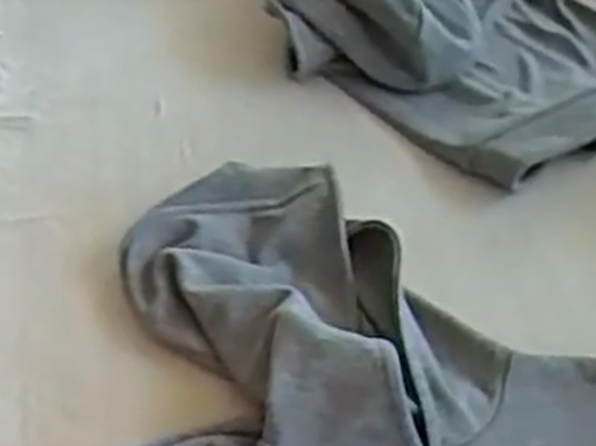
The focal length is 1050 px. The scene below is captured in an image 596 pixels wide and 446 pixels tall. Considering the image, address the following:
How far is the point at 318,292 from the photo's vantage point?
0.68 meters

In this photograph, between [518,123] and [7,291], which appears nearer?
[7,291]

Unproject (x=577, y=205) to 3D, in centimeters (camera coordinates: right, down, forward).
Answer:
(20.7, -1.3, 77.7)

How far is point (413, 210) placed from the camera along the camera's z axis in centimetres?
78.2

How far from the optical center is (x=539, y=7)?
103.6 cm

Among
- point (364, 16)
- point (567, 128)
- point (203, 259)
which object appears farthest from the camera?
point (364, 16)

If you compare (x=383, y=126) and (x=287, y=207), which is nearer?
(x=287, y=207)

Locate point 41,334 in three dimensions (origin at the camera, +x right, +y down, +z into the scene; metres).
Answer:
(-0.163, 0.071, 0.663)

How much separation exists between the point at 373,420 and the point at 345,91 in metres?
0.39

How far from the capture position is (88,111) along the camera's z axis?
872 mm

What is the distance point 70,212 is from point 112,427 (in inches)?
7.83

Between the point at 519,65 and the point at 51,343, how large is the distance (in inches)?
19.60

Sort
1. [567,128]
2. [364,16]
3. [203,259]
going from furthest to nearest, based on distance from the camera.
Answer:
[364,16], [567,128], [203,259]

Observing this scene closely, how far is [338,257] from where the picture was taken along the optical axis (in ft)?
2.32

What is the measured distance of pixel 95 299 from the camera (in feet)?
2.26

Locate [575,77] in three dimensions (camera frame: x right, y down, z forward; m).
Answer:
(0.233, -0.121, 0.891)

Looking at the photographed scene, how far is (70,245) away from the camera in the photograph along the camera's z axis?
72.9cm

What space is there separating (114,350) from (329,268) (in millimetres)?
153

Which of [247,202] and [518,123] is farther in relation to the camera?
[518,123]

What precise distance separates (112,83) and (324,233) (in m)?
0.29

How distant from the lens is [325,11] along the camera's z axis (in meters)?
0.95

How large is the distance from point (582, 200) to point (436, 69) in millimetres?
203

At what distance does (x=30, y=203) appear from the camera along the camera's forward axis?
762mm
